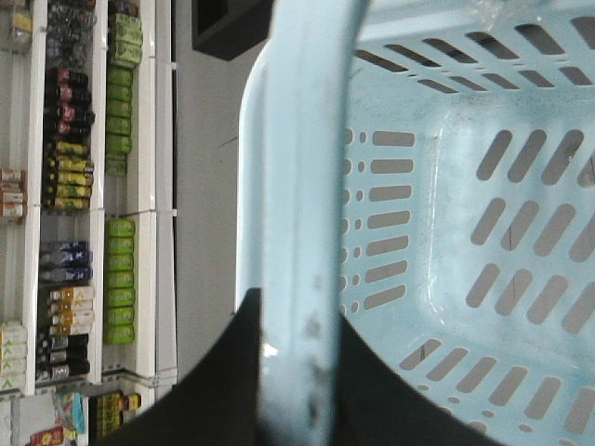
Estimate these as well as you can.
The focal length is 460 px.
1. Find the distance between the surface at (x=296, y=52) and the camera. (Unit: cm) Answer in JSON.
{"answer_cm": 8.7}
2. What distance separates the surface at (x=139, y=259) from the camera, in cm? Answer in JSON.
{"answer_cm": 260.8}
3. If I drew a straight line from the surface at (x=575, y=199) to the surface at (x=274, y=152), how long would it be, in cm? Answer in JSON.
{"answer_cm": 24.1}
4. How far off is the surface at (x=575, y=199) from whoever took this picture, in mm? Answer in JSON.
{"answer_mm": 262}
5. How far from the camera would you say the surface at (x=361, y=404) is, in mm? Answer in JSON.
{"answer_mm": 73}
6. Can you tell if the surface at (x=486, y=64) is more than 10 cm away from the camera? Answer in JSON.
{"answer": true}
